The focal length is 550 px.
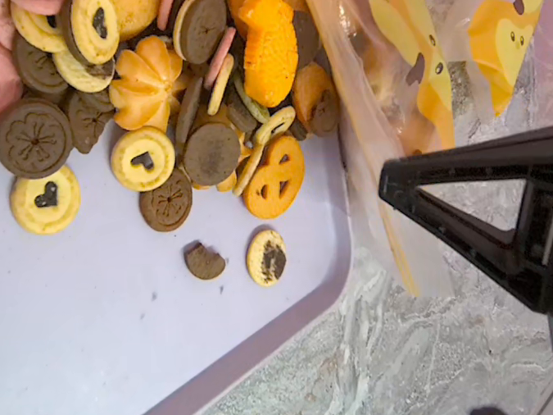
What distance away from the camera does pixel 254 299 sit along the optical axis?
1.097 feet

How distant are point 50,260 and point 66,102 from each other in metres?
0.065

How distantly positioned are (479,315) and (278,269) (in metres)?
0.304

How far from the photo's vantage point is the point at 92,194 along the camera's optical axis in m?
0.246

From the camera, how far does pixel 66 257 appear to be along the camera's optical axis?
0.240 m

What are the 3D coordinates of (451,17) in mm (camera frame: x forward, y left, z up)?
(444, -135, 142)

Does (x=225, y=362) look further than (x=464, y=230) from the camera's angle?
Yes

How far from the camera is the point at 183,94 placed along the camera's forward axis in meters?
0.252

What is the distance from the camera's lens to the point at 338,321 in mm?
405

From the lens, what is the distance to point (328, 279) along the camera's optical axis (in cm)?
38.4

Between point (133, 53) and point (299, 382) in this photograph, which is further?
point (299, 382)

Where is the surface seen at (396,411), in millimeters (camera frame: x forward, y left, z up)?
(471, -88, -144)

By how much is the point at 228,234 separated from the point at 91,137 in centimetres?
10.7

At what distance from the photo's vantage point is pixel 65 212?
9.16 inches

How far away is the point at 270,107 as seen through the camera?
0.920ft

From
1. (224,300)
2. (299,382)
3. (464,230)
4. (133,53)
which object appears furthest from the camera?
(299,382)

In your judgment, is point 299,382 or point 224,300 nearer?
point 224,300

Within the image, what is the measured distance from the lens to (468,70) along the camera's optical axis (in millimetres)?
503

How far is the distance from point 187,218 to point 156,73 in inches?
3.18

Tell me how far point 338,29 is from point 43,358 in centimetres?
22.2

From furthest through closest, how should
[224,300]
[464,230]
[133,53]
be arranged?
[224,300] → [464,230] → [133,53]

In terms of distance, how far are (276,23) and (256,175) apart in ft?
0.275

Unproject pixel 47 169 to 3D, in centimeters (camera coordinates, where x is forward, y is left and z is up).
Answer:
(21.3, 9.3, 1.4)
